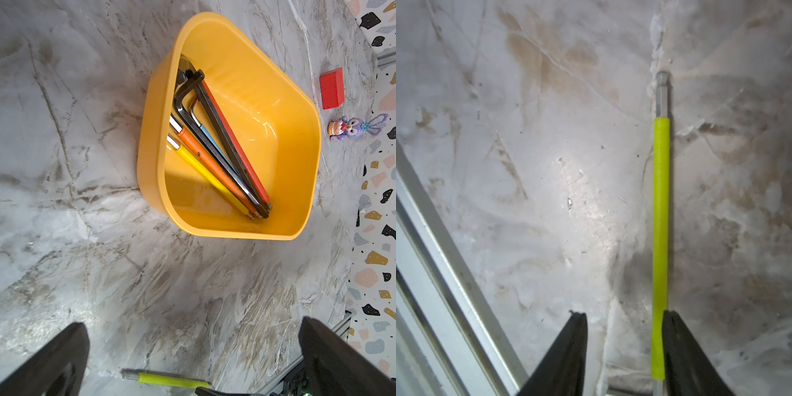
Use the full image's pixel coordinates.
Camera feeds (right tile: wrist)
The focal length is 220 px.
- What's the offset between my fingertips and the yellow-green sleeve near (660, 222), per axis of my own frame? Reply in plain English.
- 1.5 cm right, 3.1 cm up and 2.6 cm forward in the hand's frame.
